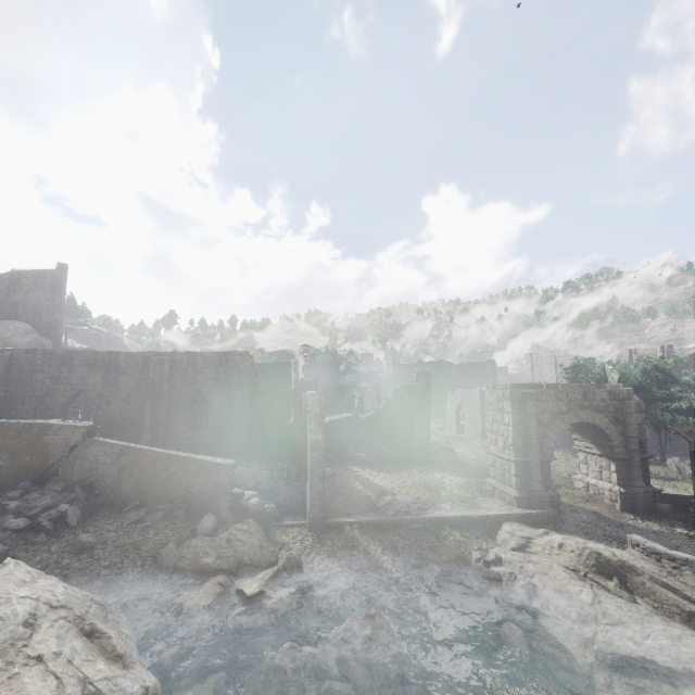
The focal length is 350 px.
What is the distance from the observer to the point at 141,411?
23969mm

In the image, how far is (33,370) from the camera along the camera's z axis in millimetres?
22906

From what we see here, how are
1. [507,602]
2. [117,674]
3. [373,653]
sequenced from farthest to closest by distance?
1. [507,602]
2. [373,653]
3. [117,674]

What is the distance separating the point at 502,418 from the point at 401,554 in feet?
29.4

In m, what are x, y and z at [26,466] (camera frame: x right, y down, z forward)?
(-13.40, 4.96, 14.51)

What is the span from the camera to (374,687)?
8.67 m

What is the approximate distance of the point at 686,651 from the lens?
937 centimetres

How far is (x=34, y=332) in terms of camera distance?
147 ft

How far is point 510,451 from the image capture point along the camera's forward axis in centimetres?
1778

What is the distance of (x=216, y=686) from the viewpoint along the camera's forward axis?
8.79m

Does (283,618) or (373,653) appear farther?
(283,618)

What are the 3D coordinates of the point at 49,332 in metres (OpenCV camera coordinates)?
(-42.78, -2.10, 49.88)

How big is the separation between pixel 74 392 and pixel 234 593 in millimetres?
19656

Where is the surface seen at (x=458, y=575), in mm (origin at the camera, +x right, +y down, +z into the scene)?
(4069, 8317, 12703)

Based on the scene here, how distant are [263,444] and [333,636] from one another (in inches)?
668

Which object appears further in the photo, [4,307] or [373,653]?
[4,307]

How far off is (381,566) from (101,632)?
8825mm

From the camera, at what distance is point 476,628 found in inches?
432

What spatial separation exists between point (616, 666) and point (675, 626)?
2.38 meters

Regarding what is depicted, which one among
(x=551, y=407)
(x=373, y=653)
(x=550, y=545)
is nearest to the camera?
(x=373, y=653)

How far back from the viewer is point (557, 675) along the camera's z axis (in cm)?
962

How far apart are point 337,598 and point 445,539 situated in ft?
18.2

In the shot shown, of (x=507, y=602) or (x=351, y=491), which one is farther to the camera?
(x=351, y=491)
